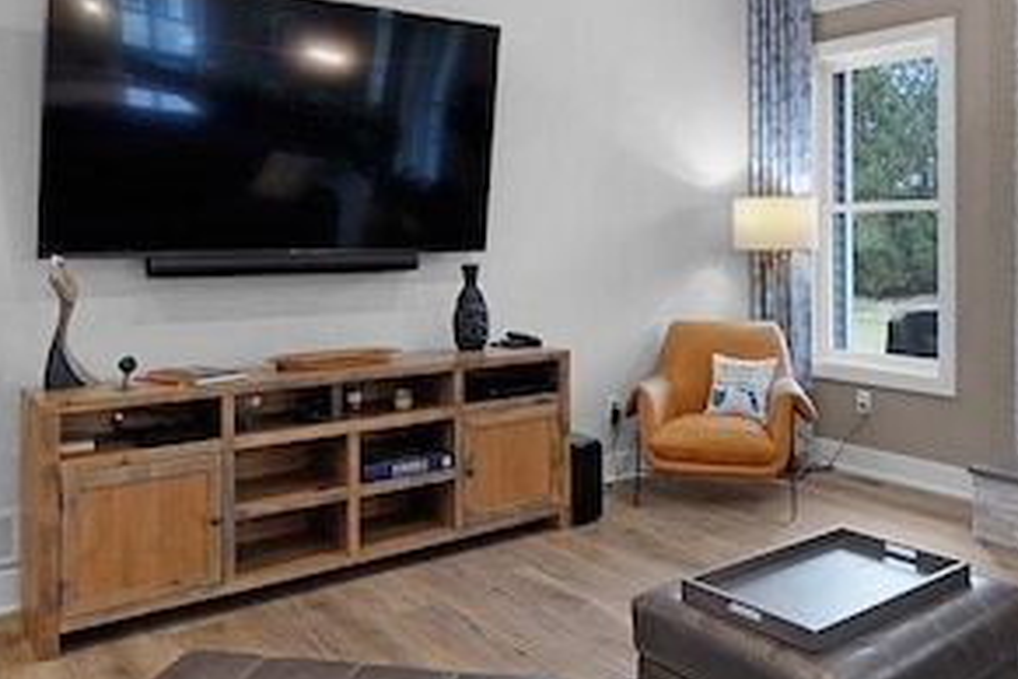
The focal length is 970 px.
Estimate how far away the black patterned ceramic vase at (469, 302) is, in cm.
408.6
